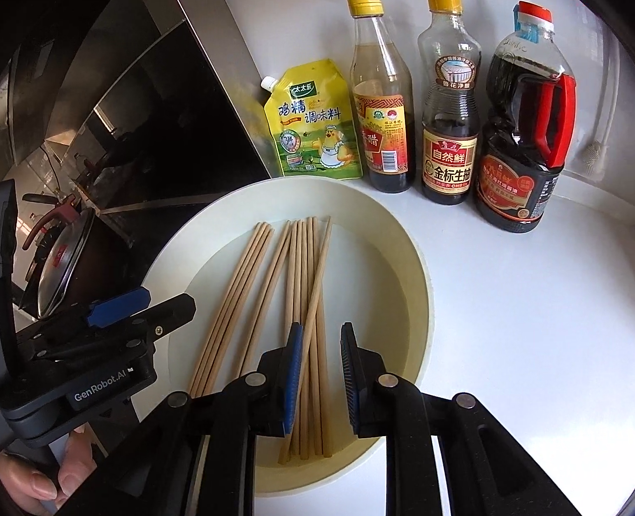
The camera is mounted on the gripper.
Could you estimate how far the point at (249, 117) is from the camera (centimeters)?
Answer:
29.0 centimeters.
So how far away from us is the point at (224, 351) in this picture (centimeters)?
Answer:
22.4 centimeters.
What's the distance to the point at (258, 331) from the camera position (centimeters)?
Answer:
22.6 centimeters.
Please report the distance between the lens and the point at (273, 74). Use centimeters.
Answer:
28.1 centimeters.
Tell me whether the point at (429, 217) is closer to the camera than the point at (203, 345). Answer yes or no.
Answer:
No.
